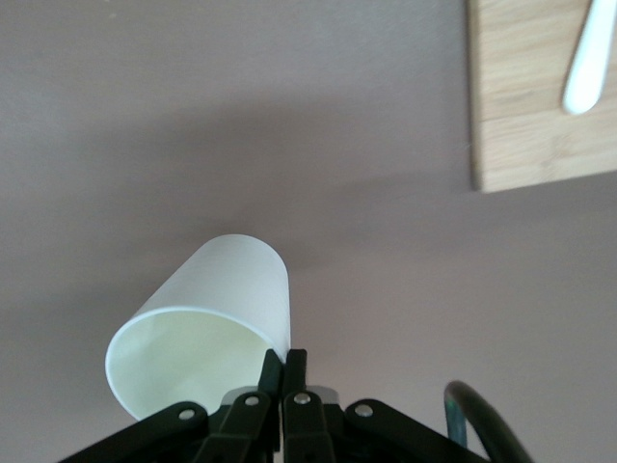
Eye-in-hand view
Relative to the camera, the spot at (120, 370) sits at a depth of 15.9 cm.
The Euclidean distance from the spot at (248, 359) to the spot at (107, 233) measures 18.1 cm.
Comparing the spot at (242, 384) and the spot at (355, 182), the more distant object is the spot at (355, 182).
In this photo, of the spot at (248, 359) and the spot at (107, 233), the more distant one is the spot at (107, 233).
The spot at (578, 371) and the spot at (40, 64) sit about 53.4 cm from each other.
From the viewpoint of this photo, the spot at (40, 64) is 25.9 cm away.
